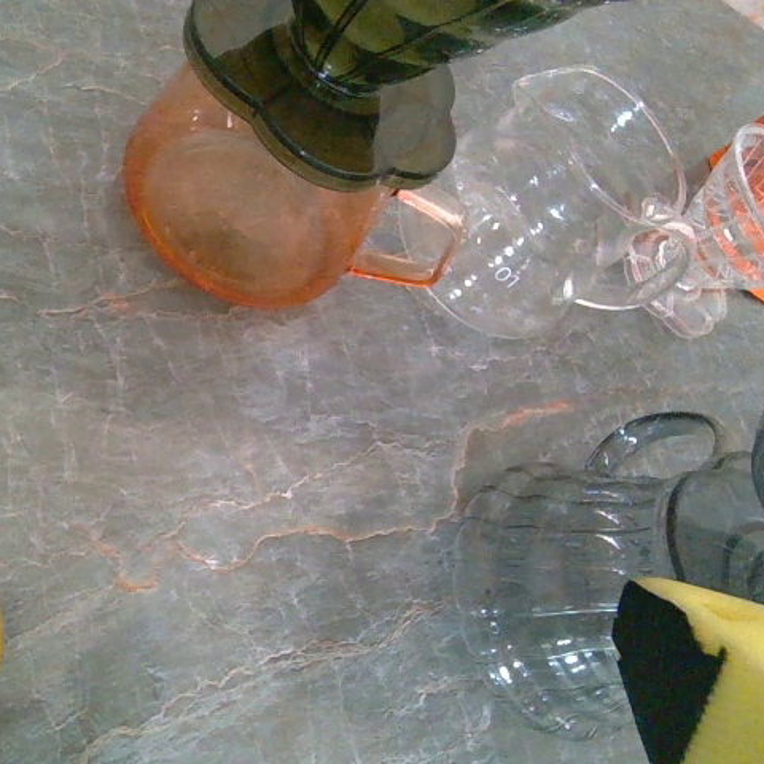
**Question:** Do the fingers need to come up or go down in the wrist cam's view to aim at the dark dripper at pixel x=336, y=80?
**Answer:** Up.

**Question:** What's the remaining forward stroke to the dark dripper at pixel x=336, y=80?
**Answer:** 13.5 cm.

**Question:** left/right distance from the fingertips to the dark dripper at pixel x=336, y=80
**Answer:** 0.9 cm right.

